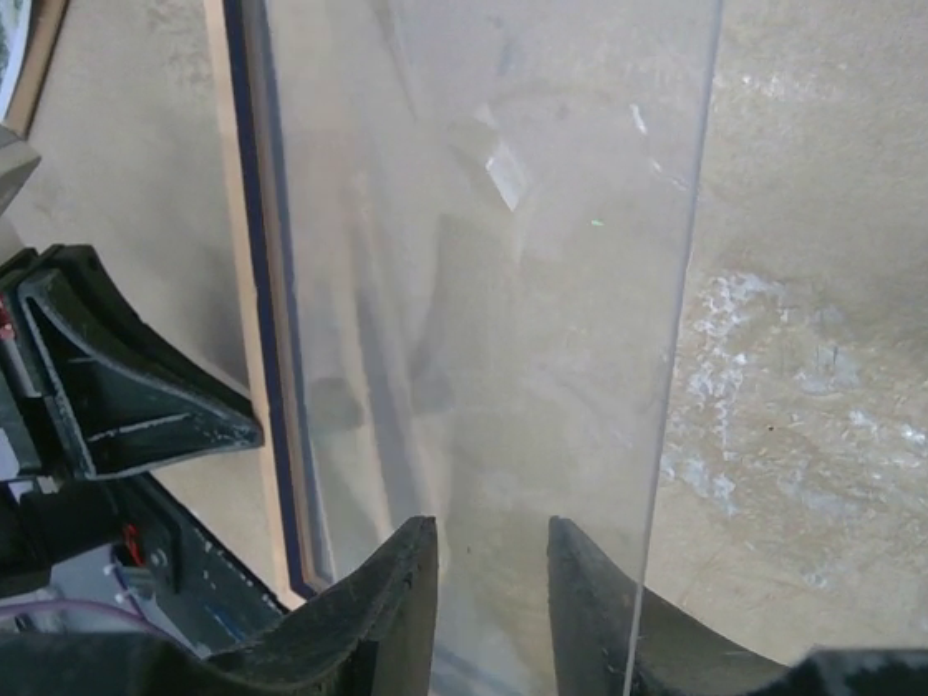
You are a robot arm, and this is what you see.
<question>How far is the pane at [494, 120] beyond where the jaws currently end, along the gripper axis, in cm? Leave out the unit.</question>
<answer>15.0</answer>
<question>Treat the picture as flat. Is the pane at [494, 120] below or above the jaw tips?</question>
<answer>Above</answer>
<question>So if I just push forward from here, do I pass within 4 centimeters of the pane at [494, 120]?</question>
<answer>Yes</answer>
